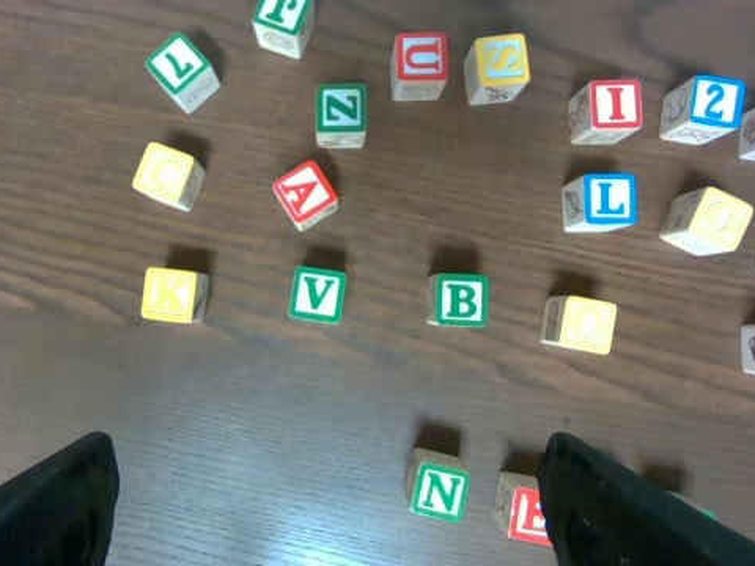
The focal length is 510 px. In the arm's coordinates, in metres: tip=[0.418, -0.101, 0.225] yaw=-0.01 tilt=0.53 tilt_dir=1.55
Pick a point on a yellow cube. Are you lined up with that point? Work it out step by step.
Yellow cube: at (579, 319)
Going straight down, the gripper lands at: (319, 364)
Error right in the picture: about 0.150 m
Error up in the picture: about 0.028 m
Picture right, in the arm's axes = (cos(yaw), sin(yaw)) = (cos(-0.01), sin(-0.01)) = (1.000, -0.010)
Picture up, in the arm's axes = (-sin(yaw), cos(yaw)) = (0.010, 1.000)
Move = error right * picture right + error up * picture up = 0.150 * (1.000, -0.010) + 0.028 * (0.010, 1.000) = (0.150, 0.026) m
Target = tip + move = (0.418, -0.101) + (0.150, 0.026) = (0.568, -0.075) m
Distance to move = sqrt(0.150^2 + 0.026^2) = 0.152 m
Lined up (within 0.02 m)? 0.152 >= 0.02, so no
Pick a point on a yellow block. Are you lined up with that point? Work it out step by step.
Yellow block: at (502, 55)
Going straight down, the gripper lands at: (319, 364)
Error right in the picture: about 0.107 m
Error up in the picture: about 0.185 m
Picture right, in the arm's axes = (cos(yaw), sin(yaw)) = (cos(-0.01), sin(-0.01)) = (1.000, -0.010)
Picture up, in the arm's axes = (-sin(yaw), cos(yaw)) = (0.010, 1.000)
Move = error right * picture right + error up * picture up = 0.107 * (1.000, -0.010) + 0.185 * (0.010, 1.000) = (0.109, 0.184) m
Target = tip + move = (0.418, -0.101) + (0.109, 0.184) = (0.527, 0.083) m
Distance to move = sqrt(0.109^2 + 0.184^2) = 0.214 m
Lined up (within 0.02 m)? 0.214 >= 0.02, so no
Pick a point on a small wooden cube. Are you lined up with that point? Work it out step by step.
Small wooden cube: at (604, 107)
Going straight down, the gripper lands at: (319, 364)
Error right in the picture: about 0.167 m
Error up in the picture: about 0.154 m
Picture right, in the arm's axes = (cos(yaw), sin(yaw)) = (cos(-0.01), sin(-0.01)) = (1.000, -0.010)
Picture up, in the arm's axes = (-sin(yaw), cos(yaw)) = (0.010, 1.000)
Move = error right * picture right + error up * picture up = 0.167 * (1.000, -0.010) + 0.154 * (0.010, 1.000) = (0.169, 0.152) m
Target = tip + move = (0.418, -0.101) + (0.169, 0.152) = (0.587, 0.051) m
Distance to move = sqrt(0.169^2 + 0.152^2) = 0.227 m
Lined up (within 0.02 m)? 0.227 >= 0.02, so no
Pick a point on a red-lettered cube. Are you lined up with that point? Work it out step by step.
Red-lettered cube: at (307, 195)
Going straight down, the gripper lands at: (319, 364)
Error right in the picture: about -0.008 m
Error up in the picture: about 0.101 m
Picture right, in the arm's axes = (cos(yaw), sin(yaw)) = (cos(-0.01), sin(-0.01)) = (1.000, -0.010)
Picture up, in the arm's axes = (-sin(yaw), cos(yaw)) = (0.010, 1.000)
Move = error right * picture right + error up * picture up = -0.008 * (1.000, -0.010) + 0.101 * (0.010, 1.000) = (-0.007, 0.101) m
Target = tip + move = (0.418, -0.101) + (-0.007, 0.101) = (0.411, 0.000) m
Distance to move = sqrt((-0.007)^2 + 0.101^2) = 0.101 m
Lined up (within 0.02 m)? 0.101 >= 0.02, so no
